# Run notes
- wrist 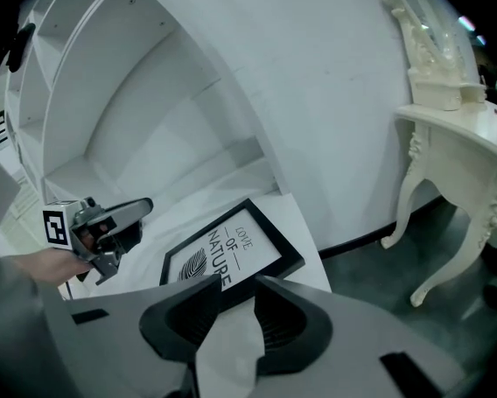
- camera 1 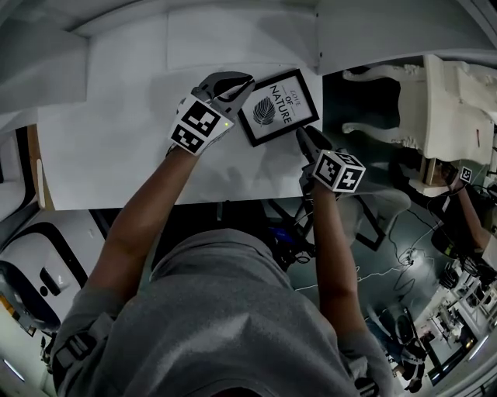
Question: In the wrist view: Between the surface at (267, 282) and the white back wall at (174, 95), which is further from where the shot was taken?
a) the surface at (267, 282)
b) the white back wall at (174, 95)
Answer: b

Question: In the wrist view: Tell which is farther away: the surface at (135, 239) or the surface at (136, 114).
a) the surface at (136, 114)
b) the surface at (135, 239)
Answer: a

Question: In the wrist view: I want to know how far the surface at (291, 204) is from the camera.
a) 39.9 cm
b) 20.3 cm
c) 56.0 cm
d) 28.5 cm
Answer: b

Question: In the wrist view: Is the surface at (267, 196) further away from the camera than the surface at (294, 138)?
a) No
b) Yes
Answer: a

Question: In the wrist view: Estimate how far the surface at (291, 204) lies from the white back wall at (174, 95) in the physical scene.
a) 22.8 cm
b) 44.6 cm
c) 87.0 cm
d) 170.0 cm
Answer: b

